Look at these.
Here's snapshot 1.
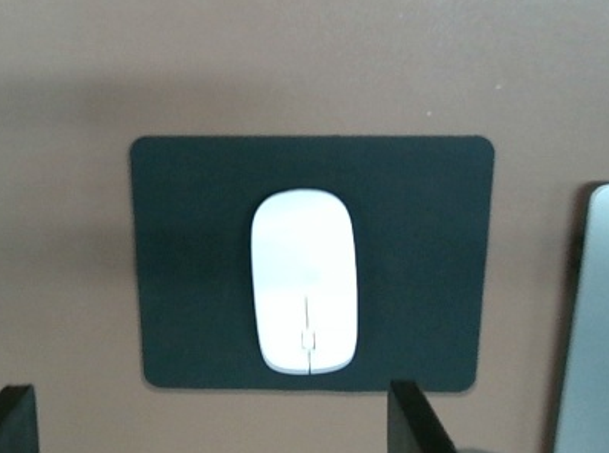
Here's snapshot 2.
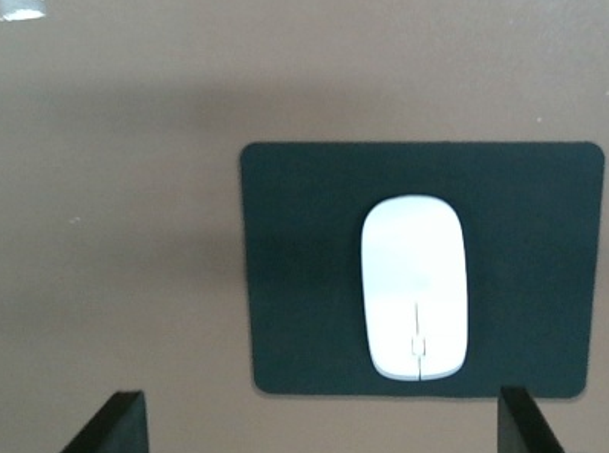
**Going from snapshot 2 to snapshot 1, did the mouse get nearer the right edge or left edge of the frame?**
left edge

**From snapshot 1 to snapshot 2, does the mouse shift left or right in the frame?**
right

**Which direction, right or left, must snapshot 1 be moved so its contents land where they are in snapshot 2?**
right

